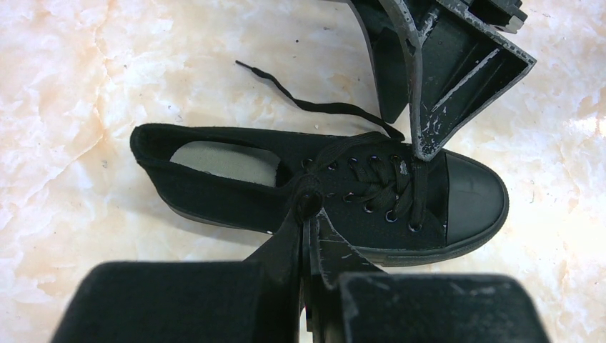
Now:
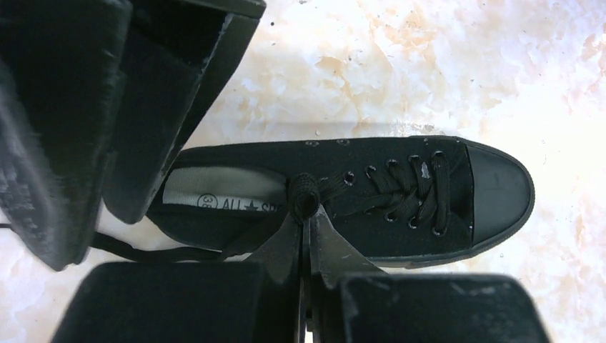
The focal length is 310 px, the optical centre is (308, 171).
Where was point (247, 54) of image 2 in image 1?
[271, 61]
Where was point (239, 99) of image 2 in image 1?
[255, 95]
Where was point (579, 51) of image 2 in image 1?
[575, 108]
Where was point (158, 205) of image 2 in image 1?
[162, 161]
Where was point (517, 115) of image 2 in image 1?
[509, 153]
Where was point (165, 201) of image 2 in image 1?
[171, 160]
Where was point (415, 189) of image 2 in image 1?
[393, 183]
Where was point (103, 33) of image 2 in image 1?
moved
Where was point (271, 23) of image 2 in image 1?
[296, 41]
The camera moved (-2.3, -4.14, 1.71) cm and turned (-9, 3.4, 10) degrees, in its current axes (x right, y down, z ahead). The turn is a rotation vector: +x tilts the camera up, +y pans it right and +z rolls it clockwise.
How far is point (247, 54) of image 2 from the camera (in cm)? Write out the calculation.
Match in image 1: (271, 61)
Lens distortion: small
Without the rotation = (271, 61) rotated by (9, -3.4, -10) degrees = (224, 12)
Shift in y = 12 - 54 = -42 px
Pixels from centre = 12 - 171 = -159 px
Depth = (focal length * move down - pixels from centre * move ahead) / shift = (310 * (-4.14) - (-159) * 1.71) / (-42) = (-1283.4 - (-271.89)) / (-42) = -1011.51 / (-42) = 24.1 cm
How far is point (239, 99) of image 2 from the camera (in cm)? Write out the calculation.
Match in image 1: (255, 95)
Lens distortion: small
Without the rotation = (255, 95) rotated by (9, -3.4, -10) degrees = (215, 53)
Shift in y = 53 - 99 = -46 px
Pixels from centre = 53 - 171 = -118 px
Depth = (focal length * move down - pixels from centre * move ahead) / shift = (310 * (-4.14) - (-118) * 1.71) / (-46) = (-1283.4 - (-201.78)) / (-46) = -1081.62 / (-46) = 23.5 cm
